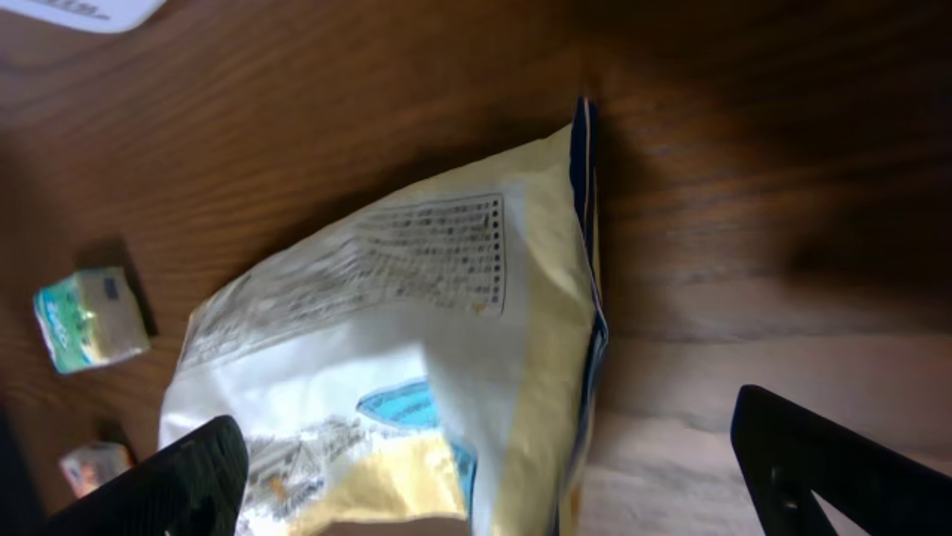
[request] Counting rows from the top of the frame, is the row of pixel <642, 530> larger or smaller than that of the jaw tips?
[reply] larger
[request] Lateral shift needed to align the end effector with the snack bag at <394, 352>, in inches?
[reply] left: 0.8 inches
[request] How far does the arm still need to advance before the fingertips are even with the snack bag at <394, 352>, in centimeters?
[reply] 3.9 centimeters
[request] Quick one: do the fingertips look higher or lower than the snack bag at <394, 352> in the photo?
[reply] lower
